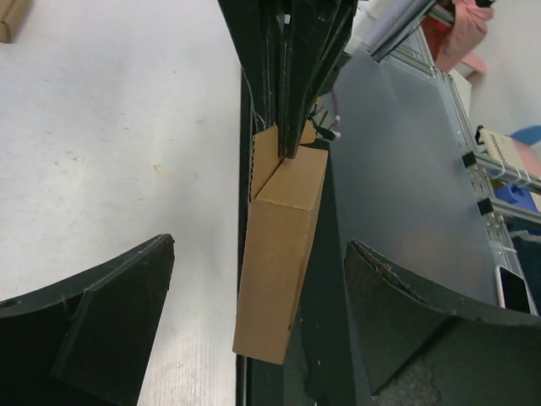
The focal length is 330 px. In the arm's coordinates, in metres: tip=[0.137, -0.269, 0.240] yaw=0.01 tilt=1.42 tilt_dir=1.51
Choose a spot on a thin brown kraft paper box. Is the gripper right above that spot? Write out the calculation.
Thin brown kraft paper box: at (284, 211)
Going straight down, the gripper lands at: (257, 245)
Error right in the image ≈ 0.002 m
Error up in the image ≈ 0.007 m
Image right, in the arm's axes = (cos(yaw), sin(yaw)) = (cos(0.01), sin(0.01)) = (1.000, 0.010)
Image up, in the arm's axes = (-sin(yaw), cos(yaw)) = (-0.010, 1.000)
Move = error right × image right + error up × image up = 0.002 × (1.000, 0.010) + 0.007 × (-0.010, 1.000) = (0.002, 0.007) m
Goal = tip + move = (0.137, -0.269) + (0.002, 0.007) = (0.139, -0.262) m
Distance to move = √(0.002² + 0.007²) = 0.007 m
Lined up (within 0.02 m)? 0.007 < 0.02, so yes
